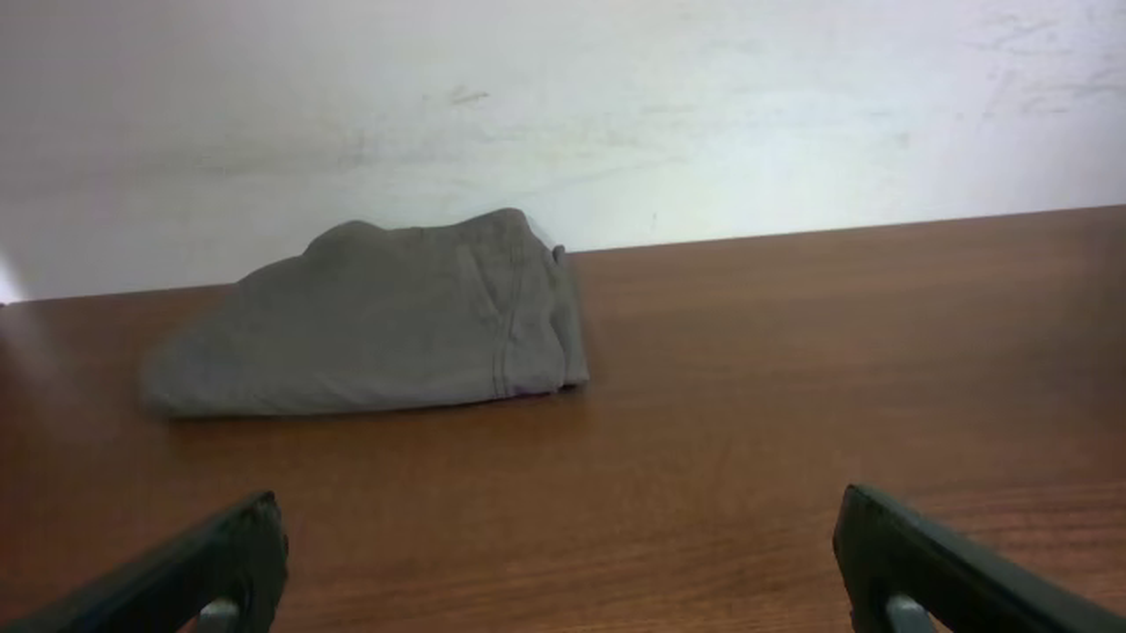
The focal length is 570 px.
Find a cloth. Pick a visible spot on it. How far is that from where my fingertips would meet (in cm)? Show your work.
Where the fingertips would meet: at (558, 520), depth ≈ 9.5 cm
Cloth: at (412, 317), depth ≈ 46.2 cm
Ahead = object depth − fingertip depth = 46.2 − 9.5 = 36.7 cm
Right of the fingertips ≈ -12.2 cm
Down from the fingertips ≈ -3.5 cm
Straight-line distance = √(ahead² + right² + down²) = √(36.7² + (-12.2)² + (-3.5)²) = 38.8 cm
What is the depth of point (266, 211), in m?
0.589
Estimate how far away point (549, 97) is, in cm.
55.9
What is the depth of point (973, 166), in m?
0.626
